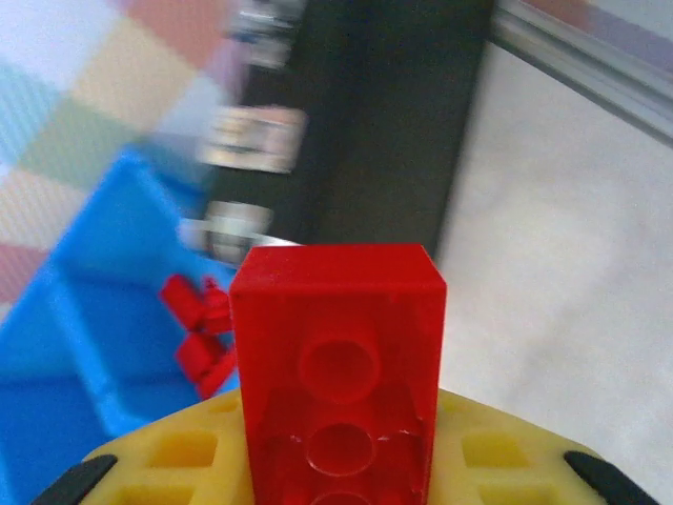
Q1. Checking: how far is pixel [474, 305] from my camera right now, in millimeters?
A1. Close to 323 millimeters.

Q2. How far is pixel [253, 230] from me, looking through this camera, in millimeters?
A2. 165 millimeters or so.

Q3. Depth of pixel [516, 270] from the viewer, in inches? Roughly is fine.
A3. Roughly 12 inches.

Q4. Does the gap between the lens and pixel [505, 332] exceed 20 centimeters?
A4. yep

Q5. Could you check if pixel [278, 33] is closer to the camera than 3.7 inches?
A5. nope

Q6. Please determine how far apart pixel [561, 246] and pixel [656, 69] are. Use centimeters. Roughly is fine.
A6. Roughly 16 centimeters.

